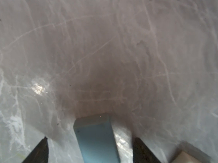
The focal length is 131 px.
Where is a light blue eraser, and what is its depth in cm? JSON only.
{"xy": [98, 147], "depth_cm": 8.9}
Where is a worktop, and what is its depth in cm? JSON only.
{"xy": [91, 37], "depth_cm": 8.3}
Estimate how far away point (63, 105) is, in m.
0.096
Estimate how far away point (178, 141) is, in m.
0.093
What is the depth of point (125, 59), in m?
0.084
